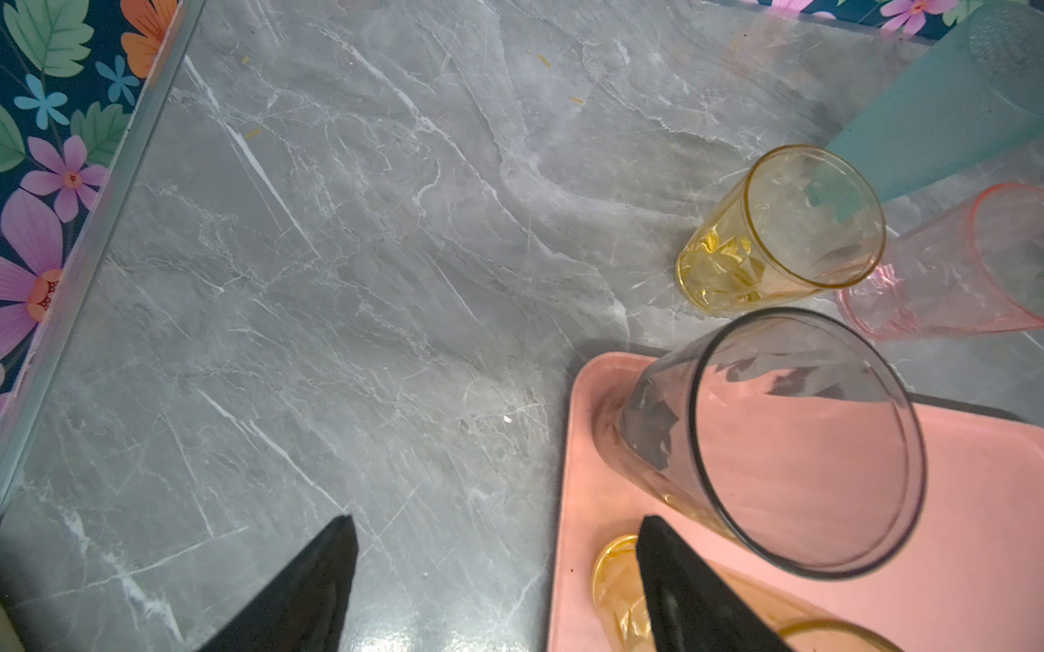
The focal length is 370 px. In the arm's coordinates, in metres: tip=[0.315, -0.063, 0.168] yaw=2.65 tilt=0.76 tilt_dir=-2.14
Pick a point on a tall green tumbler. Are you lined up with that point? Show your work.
Tall green tumbler: at (922, 110)
Going straight down, the gripper lands at: (479, 484)
Offset right in the image ≈ 0.279 m
Offset up in the image ≈ 0.215 m
Image right, in the arm's axes = (cos(yaw), sin(yaw)) = (cos(2.65), sin(2.65)) = (-0.882, 0.472)
Image up, in the arm's axes = (-sin(yaw), cos(yaw)) = (-0.472, -0.882)
Move = offset right × image right + offset up × image up = 0.279 × (-0.882, 0.472) + 0.215 × (-0.472, -0.882) = (-0.348, -0.058) m
Target = tip + move = (0.315, -0.063) + (-0.348, -0.058) = (-0.033, -0.121) m
Length of the move = √((-0.348)² + (-0.058)²) = 0.353 m
Lined up (within 0.02 m)? 0.353 ≥ 0.02, so no
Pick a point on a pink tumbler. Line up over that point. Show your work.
Pink tumbler: at (908, 302)
Going straight down, the gripper lands at: (479, 484)
Offset right in the image ≈ 0.289 m
Offset up in the image ≈ 0.109 m
Image right, in the arm's axes = (cos(yaw), sin(yaw)) = (cos(2.65), sin(2.65)) = (-0.882, 0.472)
Image up, in the arm's axes = (-sin(yaw), cos(yaw)) = (-0.472, -0.882)
Move = offset right × image right + offset up × image up = 0.289 × (-0.882, 0.472) + 0.109 × (-0.472, -0.882) = (-0.306, 0.040) m
Target = tip + move = (0.315, -0.063) + (-0.306, 0.040) = (0.009, -0.023) m
Length of the move = √((-0.306)² + 0.040²) = 0.309 m
Lined up already (within 0.02 m)? 0.309 ≥ 0.02, so no
